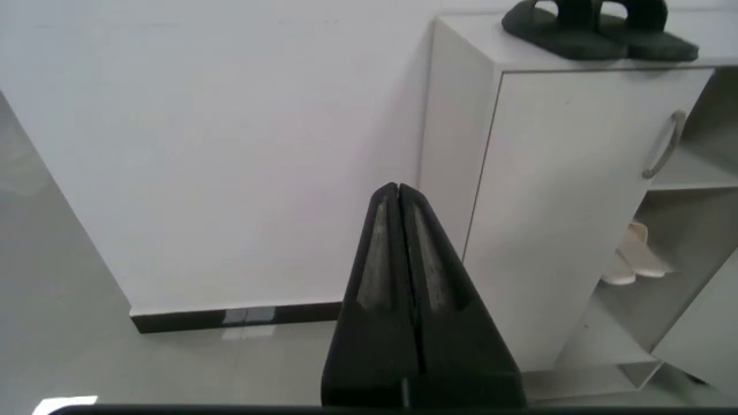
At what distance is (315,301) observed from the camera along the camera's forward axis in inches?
27.43

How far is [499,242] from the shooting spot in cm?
41.3

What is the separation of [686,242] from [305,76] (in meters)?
0.577

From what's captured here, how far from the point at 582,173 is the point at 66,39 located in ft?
1.891

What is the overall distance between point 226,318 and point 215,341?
0.044 metres

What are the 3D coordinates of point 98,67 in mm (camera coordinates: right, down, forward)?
(-317, -171, 438)

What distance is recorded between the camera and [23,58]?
16.78 inches

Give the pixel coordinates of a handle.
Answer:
(674, 143)

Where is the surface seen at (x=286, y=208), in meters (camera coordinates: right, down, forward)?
(-0.124, -0.007, 0.572)

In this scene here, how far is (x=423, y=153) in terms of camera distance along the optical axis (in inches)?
20.96

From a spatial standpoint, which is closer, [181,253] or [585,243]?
[585,243]

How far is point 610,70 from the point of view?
1.043 feet

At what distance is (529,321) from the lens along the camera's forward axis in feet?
1.633

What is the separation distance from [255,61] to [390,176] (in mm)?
236

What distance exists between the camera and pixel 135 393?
0.613 meters

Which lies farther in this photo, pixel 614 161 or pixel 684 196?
pixel 684 196

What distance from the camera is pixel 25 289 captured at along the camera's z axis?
747mm
